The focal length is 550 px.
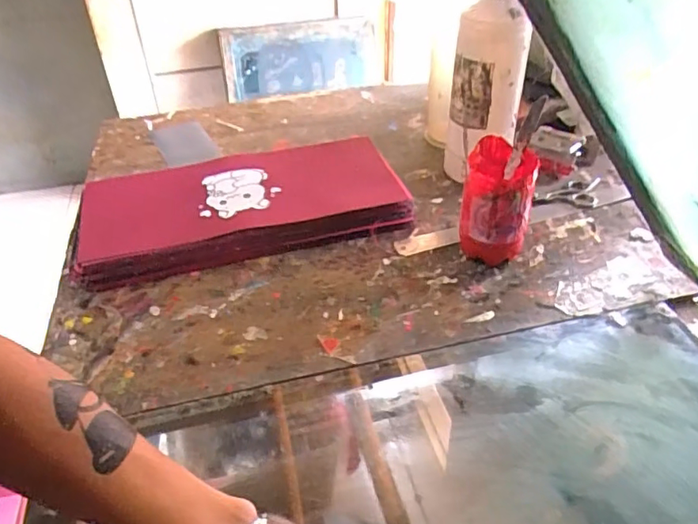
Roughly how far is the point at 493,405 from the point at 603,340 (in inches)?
5.21

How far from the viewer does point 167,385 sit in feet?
1.545

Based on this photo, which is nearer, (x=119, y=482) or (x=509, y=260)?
(x=119, y=482)

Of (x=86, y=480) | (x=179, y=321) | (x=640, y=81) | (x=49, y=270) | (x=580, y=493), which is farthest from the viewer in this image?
(x=49, y=270)

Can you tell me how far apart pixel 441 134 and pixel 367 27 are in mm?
856

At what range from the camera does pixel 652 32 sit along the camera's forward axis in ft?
0.734

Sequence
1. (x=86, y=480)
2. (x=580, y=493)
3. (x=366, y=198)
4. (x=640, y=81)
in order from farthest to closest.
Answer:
(x=366, y=198) → (x=580, y=493) → (x=86, y=480) → (x=640, y=81)

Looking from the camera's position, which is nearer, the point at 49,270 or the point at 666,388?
the point at 666,388

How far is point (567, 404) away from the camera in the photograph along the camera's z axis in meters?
0.446

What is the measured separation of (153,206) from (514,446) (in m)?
0.442

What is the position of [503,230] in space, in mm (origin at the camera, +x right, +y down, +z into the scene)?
(150, -30, 533)

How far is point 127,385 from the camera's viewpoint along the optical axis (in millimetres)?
473

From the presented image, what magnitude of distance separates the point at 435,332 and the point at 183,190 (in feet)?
1.085

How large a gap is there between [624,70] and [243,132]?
0.635 metres

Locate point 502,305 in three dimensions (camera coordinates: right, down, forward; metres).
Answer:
(0.148, 0.042, 0.530)

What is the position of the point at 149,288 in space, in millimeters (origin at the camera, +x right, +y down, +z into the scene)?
(-204, 27, 563)

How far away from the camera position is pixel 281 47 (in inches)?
57.87

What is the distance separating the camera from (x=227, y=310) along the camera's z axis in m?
0.538

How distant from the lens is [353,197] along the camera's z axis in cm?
59.8

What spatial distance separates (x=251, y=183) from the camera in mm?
640

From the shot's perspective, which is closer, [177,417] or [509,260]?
[177,417]

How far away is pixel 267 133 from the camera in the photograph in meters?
0.831

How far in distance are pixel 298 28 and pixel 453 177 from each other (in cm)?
91.5
